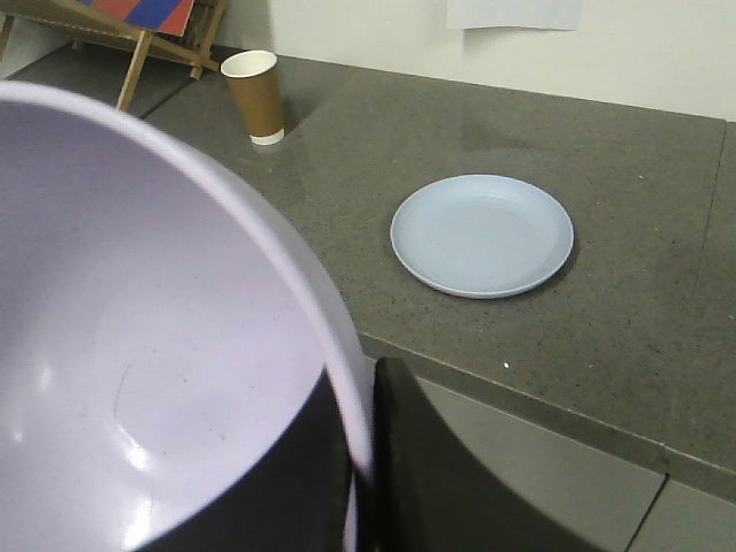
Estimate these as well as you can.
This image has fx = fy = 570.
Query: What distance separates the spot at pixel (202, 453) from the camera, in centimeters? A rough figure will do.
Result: Around 16 cm
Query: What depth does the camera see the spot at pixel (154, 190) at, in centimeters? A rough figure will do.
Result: Around 13 cm
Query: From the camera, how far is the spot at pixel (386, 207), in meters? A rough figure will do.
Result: Around 0.80 m
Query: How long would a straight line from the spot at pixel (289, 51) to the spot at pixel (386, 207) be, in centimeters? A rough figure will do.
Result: Around 57 cm
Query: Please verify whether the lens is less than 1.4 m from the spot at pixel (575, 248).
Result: Yes
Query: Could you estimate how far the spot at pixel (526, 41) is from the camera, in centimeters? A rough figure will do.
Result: Around 94 cm
